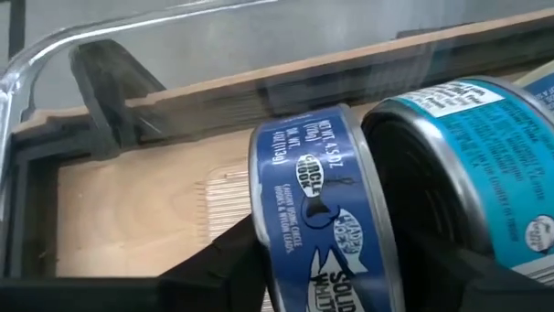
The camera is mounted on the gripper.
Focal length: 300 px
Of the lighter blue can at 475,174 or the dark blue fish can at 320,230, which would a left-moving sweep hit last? The dark blue fish can
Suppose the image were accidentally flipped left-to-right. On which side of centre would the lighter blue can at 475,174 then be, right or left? Left
